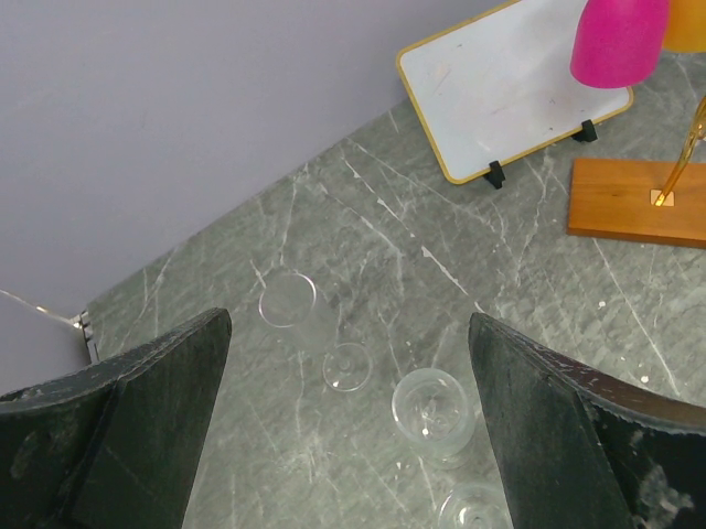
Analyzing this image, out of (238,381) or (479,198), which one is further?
(479,198)

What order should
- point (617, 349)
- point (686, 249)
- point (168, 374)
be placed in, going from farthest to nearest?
point (686, 249)
point (617, 349)
point (168, 374)

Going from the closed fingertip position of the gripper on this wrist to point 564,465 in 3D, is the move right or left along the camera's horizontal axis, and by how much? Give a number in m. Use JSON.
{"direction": "right", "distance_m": 0.039}

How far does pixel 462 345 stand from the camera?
0.535m

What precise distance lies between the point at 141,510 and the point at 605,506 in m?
0.090

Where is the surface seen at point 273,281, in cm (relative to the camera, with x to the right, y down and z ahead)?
(-11.9, 2.1, 65.2)

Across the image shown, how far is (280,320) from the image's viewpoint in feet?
1.886

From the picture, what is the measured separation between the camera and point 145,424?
0.091 metres

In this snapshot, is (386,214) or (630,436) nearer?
(630,436)

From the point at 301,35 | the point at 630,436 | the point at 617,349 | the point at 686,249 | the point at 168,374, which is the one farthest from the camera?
the point at 301,35

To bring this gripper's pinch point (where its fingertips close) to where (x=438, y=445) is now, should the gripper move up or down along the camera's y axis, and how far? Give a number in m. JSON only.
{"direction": "down", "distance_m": 0.122}

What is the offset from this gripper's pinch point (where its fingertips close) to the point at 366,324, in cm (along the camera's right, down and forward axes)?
(1.9, 5.8, 43.2)

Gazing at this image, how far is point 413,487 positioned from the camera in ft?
1.547

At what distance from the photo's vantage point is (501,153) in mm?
622

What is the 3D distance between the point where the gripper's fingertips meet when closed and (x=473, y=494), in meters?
0.398

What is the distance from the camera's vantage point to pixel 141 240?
0.699 meters

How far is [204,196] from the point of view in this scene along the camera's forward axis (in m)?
0.702

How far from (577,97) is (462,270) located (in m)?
0.311

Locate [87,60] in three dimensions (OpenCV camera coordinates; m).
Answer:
(-0.304, -0.239, 0.491)

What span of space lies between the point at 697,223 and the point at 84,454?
0.647 metres

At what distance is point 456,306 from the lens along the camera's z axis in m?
0.562

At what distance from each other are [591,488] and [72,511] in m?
0.088

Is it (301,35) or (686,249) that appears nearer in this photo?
(686,249)

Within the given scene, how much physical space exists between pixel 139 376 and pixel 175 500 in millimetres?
42

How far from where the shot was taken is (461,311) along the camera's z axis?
557mm

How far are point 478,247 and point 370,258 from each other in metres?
0.153

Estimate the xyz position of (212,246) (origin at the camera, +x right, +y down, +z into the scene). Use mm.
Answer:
(-232, -35, 718)
